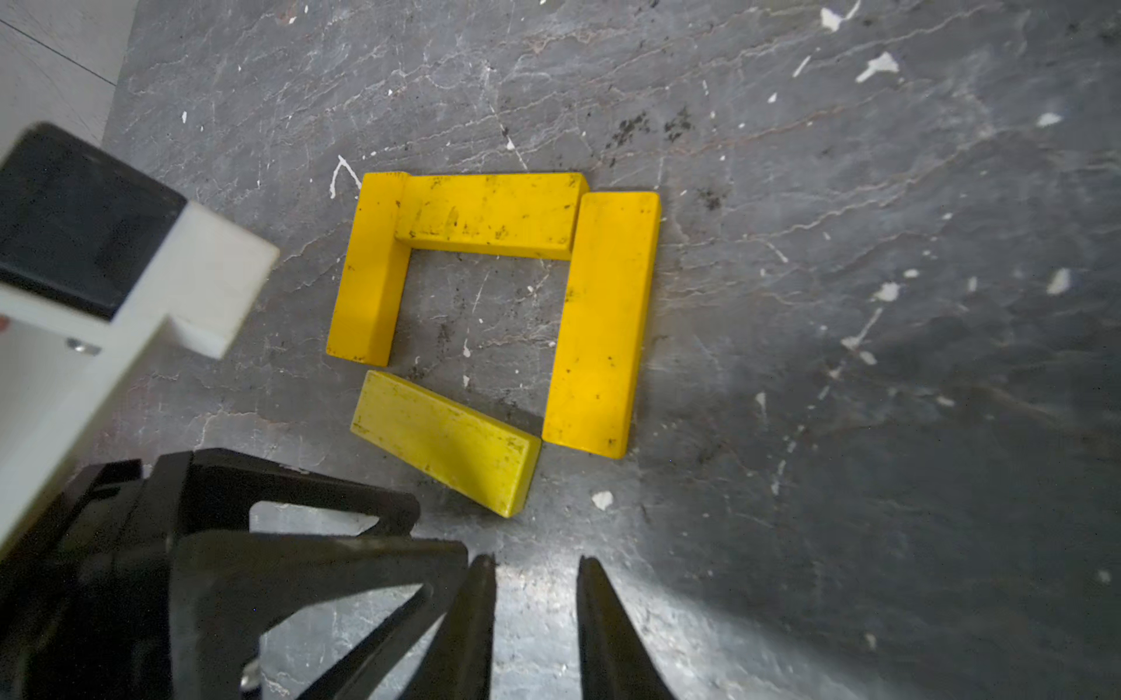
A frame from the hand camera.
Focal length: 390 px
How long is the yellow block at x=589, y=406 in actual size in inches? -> 3.5 inches
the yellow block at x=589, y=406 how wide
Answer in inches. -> 1.2 inches
